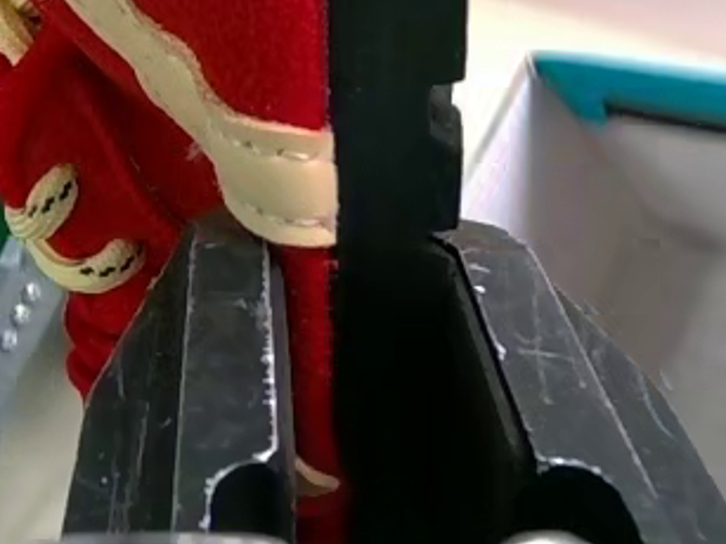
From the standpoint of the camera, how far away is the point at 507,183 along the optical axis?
22.7 centimetres

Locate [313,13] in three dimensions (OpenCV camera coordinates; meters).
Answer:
(-0.004, -0.019, 0.067)

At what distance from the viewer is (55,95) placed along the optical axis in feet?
0.328

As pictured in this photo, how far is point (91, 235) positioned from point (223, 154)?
0.138 feet

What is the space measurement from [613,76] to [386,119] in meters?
0.145

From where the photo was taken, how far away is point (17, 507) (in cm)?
36.8

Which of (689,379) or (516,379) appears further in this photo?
(689,379)

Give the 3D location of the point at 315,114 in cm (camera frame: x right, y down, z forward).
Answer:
(-0.4, -1.2, 7.1)

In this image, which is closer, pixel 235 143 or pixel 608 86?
pixel 235 143

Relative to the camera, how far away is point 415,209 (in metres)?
0.076

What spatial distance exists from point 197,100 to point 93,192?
3.9 cm

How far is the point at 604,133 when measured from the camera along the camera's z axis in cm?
23.8

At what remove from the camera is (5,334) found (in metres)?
0.320

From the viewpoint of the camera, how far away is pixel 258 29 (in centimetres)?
6.7

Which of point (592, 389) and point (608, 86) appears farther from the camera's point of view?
point (608, 86)

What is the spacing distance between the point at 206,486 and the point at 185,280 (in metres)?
0.019

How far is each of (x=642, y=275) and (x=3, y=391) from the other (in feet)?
0.710

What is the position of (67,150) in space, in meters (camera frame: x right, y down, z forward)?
(-0.034, -0.014, 0.104)

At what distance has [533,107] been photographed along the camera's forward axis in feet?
0.740

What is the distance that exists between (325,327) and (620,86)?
5.98 inches

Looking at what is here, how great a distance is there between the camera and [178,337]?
66 mm
